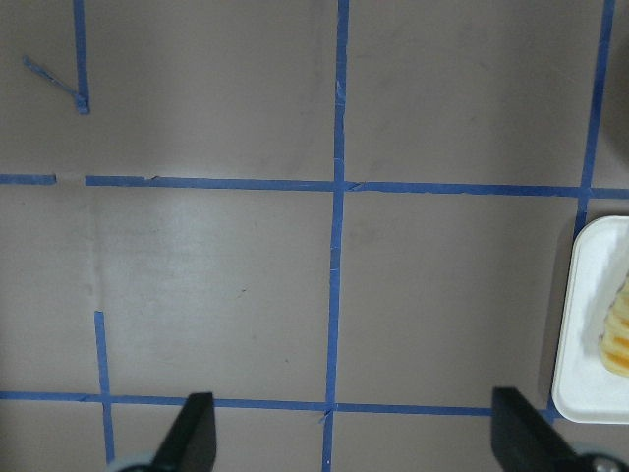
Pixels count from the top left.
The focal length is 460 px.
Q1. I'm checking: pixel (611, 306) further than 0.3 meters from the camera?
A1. yes

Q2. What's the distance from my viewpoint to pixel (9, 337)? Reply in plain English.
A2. In this image, the depth of pixel (9, 337) is roughly 0.478 meters.

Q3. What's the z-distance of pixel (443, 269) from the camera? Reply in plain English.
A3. In camera coordinates, pixel (443, 269) has a depth of 0.455 meters.

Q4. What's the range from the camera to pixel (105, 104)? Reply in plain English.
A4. The z-distance from the camera to pixel (105, 104) is 0.429 meters.

